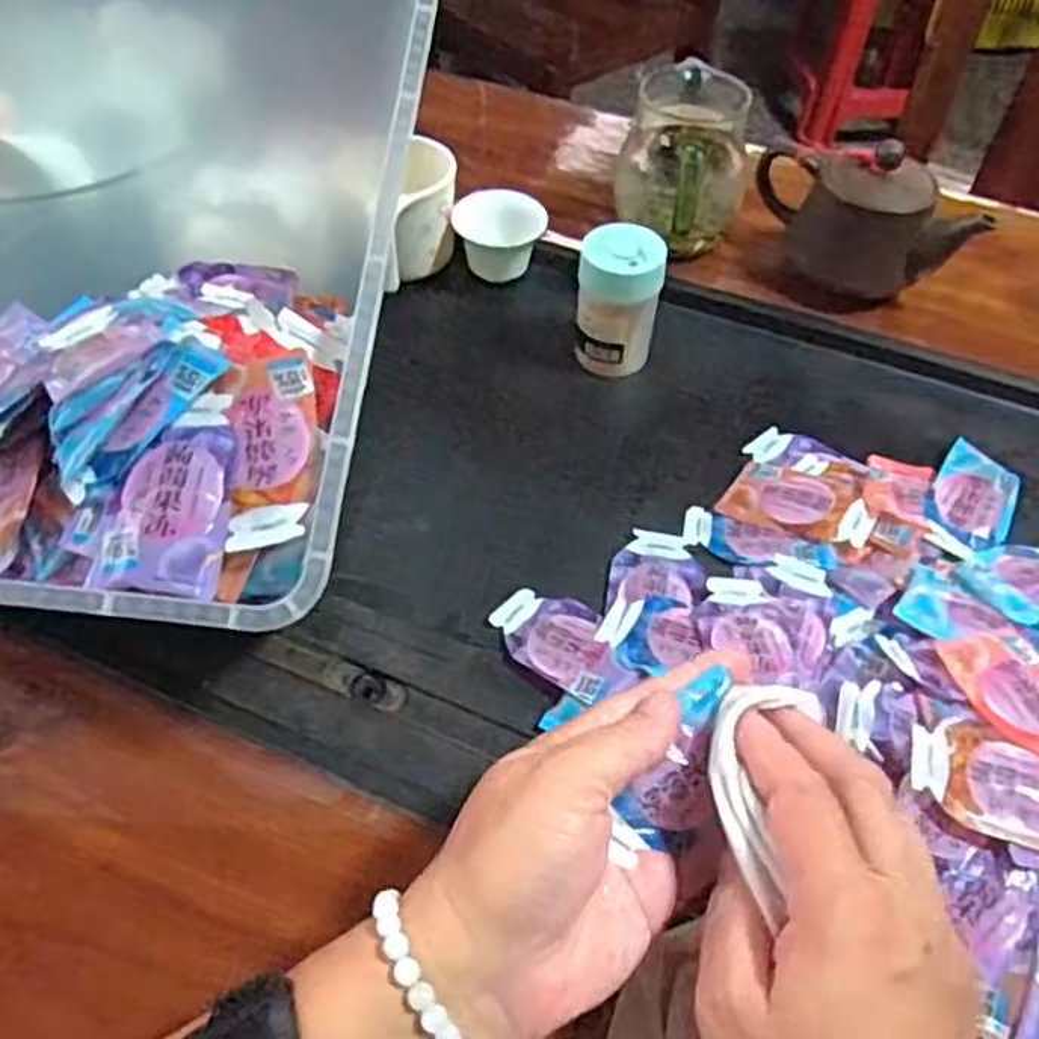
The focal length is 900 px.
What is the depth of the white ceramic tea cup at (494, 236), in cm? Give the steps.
Edge pixels: (451, 222), (548, 222)
Actual size ~ 6.4 cm
Apparent size = 548 - 451 = 97 px
Depth = focal length * actual size / apparent size = 900 * 6.4 / 97 = 59.4 cm
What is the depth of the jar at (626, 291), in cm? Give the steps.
Edge pixels: (628, 223), (608, 378)
Actual size ~ 9.3 cm
Apparent size = sqrt((628 - 608)**2 + (378 - 223)**2) = 156 px
Depth = focal length * actual size / apparent size = 900 * 9.3 / 156 = 53.7 cm
